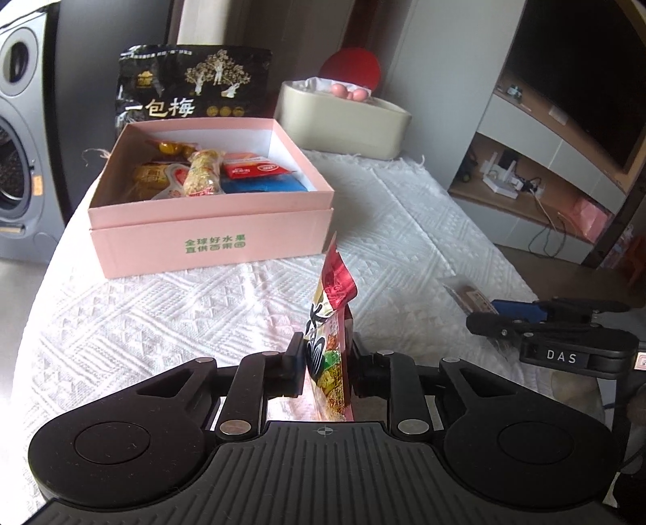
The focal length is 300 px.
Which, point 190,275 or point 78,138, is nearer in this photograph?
point 190,275

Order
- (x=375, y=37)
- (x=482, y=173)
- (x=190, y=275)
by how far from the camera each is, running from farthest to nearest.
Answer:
(x=482, y=173) → (x=375, y=37) → (x=190, y=275)

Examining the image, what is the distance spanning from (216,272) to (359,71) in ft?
2.29

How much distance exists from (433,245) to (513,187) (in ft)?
5.45

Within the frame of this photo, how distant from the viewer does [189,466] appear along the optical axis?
0.04 m

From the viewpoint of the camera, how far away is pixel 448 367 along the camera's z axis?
0.289ft

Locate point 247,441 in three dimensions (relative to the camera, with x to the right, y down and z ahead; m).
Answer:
(-0.016, 0.037, 0.055)

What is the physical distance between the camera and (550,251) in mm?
1621

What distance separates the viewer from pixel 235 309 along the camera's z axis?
217 millimetres

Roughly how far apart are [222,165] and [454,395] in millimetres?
279

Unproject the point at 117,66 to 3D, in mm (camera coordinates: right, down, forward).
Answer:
(-434, -422, 415)

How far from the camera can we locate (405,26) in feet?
2.51

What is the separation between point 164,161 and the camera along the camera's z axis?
27.5cm

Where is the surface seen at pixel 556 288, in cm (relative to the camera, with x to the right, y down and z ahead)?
(140.9, 13.2, 142.2)

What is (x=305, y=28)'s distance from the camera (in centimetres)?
65.2

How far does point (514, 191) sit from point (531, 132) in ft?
1.69

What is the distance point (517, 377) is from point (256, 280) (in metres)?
0.25

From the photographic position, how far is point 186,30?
14.32 inches

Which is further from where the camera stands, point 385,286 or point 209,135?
point 209,135

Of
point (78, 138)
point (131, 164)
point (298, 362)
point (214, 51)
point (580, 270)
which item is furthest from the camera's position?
point (580, 270)

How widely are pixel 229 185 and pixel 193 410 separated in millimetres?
224

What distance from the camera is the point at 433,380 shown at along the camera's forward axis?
90 mm
